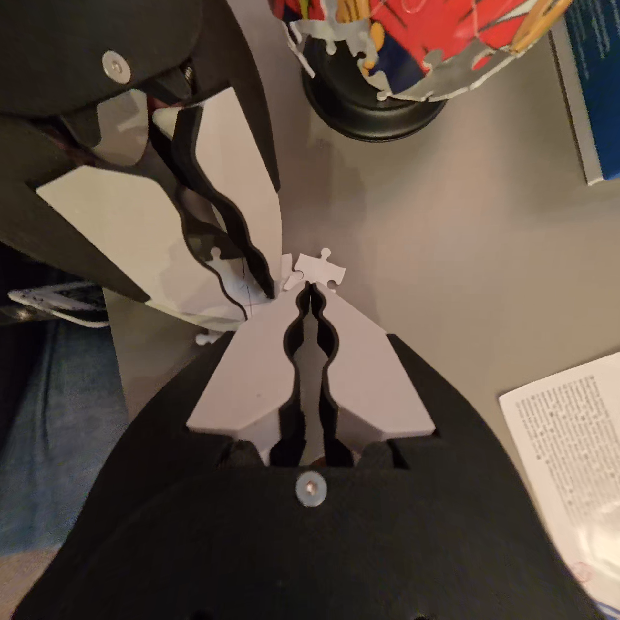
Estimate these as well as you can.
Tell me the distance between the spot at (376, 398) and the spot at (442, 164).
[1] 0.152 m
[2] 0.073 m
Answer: [1]
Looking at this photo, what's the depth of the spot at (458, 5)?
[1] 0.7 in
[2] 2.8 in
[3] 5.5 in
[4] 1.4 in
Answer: [2]
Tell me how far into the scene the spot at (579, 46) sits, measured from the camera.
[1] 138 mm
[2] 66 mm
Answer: [1]
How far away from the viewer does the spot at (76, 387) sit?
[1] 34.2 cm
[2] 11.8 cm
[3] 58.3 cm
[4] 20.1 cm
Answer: [4]
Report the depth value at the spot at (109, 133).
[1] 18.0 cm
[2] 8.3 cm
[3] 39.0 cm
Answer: [2]
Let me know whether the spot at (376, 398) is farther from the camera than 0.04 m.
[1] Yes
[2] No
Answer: [1]
